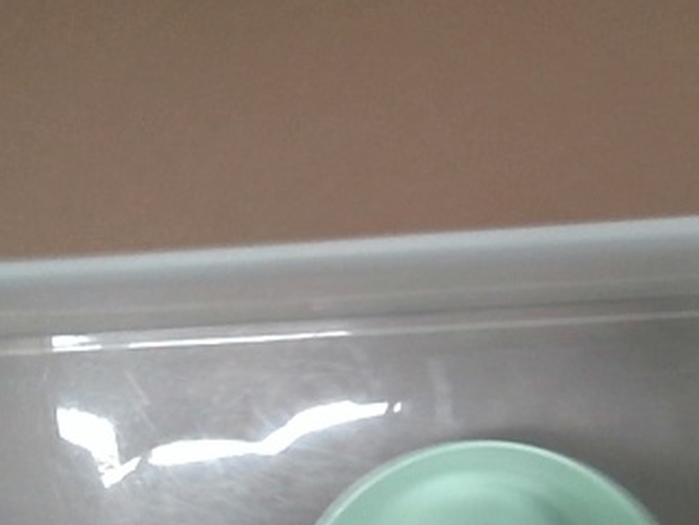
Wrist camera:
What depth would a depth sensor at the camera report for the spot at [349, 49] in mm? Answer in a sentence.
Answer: The spot at [349, 49] is at a depth of 303 millimetres.
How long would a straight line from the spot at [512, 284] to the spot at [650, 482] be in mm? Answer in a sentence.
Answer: In the real scene, the spot at [512, 284] and the spot at [650, 482] are separated by 86 millimetres, point to point.
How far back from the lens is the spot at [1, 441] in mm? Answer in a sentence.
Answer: The spot at [1, 441] is at a depth of 299 millimetres.
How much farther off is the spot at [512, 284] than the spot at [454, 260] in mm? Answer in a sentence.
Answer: The depth offset of the spot at [512, 284] relative to the spot at [454, 260] is 49 millimetres.
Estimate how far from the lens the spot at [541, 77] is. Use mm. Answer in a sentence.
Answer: The photo places the spot at [541, 77] at a depth of 294 millimetres.
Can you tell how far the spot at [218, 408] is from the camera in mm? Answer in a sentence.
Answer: Relative to the camera, the spot at [218, 408] sits at a depth of 291 millimetres.
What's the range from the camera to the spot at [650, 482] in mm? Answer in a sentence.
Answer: In this image, the depth of the spot at [650, 482] is roughly 272 millimetres.
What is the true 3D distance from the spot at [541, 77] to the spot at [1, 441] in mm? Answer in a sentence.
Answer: The spot at [541, 77] and the spot at [1, 441] sit about 225 millimetres from each other.
